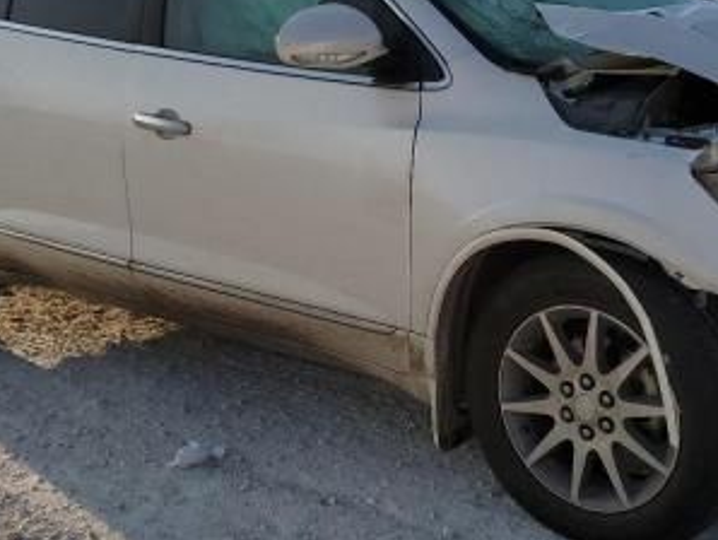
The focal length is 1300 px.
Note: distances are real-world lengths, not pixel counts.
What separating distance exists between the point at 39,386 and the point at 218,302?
1.16 metres

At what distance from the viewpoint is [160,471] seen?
4.30 m

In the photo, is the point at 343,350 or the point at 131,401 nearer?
the point at 343,350

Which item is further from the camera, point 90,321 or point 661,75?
point 90,321

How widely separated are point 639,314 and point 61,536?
1.77 m

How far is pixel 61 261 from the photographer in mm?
4814

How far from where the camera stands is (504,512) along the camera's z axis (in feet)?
12.7

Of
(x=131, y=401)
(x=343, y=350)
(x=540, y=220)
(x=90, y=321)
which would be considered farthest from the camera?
(x=90, y=321)

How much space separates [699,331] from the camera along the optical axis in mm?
3192

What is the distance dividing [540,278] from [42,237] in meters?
2.12

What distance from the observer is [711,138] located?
3.23 meters

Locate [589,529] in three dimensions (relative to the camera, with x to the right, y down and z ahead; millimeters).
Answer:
(628, 706, 3546)

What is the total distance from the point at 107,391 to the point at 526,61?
2.23 m

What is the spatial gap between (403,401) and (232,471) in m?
0.79

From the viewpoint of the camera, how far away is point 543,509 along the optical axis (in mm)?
3648

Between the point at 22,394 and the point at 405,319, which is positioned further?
the point at 22,394

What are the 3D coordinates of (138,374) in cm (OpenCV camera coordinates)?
(-85, 40, 519)

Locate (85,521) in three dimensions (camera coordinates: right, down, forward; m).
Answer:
(-0.79, 0.73, 3.93)

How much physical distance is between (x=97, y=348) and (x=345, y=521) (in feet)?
6.58

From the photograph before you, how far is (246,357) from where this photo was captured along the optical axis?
533 cm

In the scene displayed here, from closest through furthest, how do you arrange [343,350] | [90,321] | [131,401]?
[343,350] < [131,401] < [90,321]

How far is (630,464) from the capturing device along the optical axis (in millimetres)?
3469

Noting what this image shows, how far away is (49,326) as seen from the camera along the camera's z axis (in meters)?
5.87
